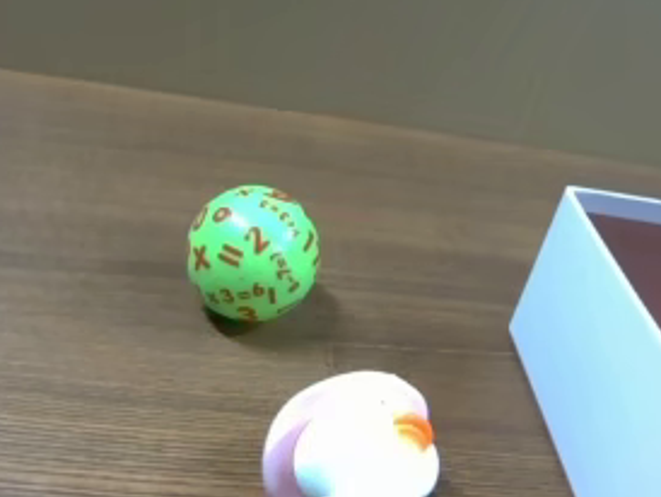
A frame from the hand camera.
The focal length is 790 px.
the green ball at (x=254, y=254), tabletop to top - 60 mm
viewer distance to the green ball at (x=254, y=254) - 352 mm
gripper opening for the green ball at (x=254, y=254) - 60 mm
